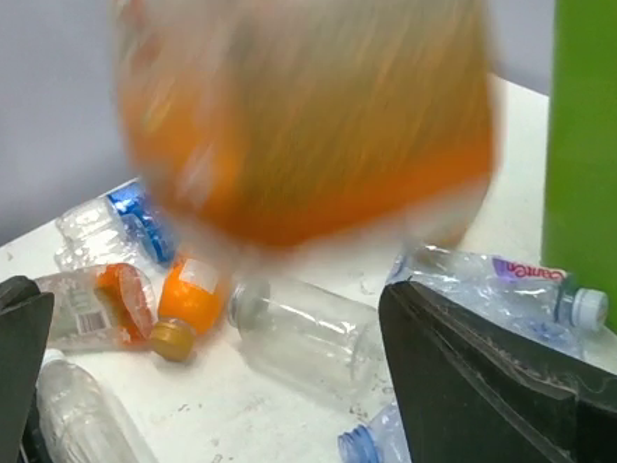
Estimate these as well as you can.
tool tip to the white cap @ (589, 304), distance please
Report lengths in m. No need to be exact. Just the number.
0.44
